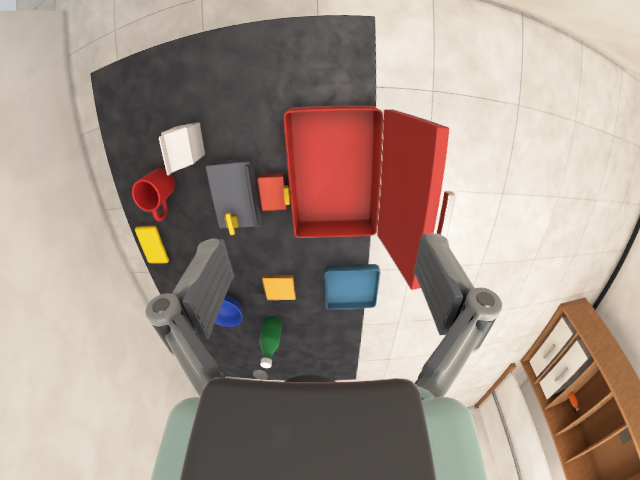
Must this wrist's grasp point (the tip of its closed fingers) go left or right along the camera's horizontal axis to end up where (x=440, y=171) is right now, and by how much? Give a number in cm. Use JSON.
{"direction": "right", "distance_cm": 14.0}

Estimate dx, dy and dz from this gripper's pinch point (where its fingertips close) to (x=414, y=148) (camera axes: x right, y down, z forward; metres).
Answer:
(0.120, -0.126, 0.189)

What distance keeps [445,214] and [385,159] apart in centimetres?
15.7

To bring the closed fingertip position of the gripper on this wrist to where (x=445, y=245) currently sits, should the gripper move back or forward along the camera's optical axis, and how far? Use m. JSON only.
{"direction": "back", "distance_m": 0.018}

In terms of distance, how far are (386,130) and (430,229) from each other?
17.6 centimetres

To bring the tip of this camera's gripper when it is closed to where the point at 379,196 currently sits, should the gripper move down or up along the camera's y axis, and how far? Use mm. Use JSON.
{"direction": "up", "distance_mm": 86}

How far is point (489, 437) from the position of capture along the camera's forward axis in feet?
8.048

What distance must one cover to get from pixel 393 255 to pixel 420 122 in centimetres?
23.0

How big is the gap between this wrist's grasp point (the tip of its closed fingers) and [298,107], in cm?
39.2

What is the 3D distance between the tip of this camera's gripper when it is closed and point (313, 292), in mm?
572

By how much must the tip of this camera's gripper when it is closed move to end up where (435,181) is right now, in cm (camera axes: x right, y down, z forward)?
(13.6, -7.7, 16.5)

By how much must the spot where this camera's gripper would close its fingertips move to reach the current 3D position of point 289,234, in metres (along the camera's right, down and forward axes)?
(-0.068, -0.020, 0.462)

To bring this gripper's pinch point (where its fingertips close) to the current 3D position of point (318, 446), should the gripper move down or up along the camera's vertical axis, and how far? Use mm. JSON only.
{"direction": "down", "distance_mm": 16}

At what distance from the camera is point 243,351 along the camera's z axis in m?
0.854

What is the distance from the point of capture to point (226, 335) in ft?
2.646

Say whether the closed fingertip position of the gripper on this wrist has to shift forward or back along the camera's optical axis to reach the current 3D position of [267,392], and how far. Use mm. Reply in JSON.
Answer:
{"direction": "back", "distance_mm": 104}

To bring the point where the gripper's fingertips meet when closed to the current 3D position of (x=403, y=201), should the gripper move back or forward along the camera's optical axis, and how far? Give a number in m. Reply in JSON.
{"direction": "forward", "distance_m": 0.250}

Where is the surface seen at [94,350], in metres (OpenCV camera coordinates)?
(-1.344, 0.658, 1.152)

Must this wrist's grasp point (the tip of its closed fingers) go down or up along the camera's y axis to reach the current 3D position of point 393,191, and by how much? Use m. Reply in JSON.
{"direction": "up", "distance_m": 0.084}

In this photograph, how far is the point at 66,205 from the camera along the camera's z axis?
1029 millimetres
